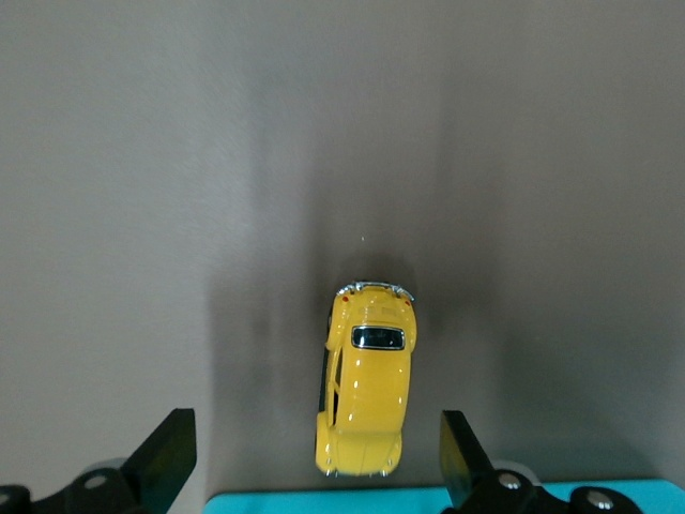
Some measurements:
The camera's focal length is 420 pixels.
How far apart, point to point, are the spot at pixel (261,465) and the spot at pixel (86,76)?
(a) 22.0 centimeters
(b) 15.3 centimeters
a
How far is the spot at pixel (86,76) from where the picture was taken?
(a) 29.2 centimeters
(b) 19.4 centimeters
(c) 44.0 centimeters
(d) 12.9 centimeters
b
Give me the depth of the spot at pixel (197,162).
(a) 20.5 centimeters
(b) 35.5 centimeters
a
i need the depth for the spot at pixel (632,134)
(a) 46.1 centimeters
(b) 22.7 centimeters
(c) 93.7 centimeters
b
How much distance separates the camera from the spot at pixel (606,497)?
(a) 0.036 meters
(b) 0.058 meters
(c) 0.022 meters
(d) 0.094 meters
d
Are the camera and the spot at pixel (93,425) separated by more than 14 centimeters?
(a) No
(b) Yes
b
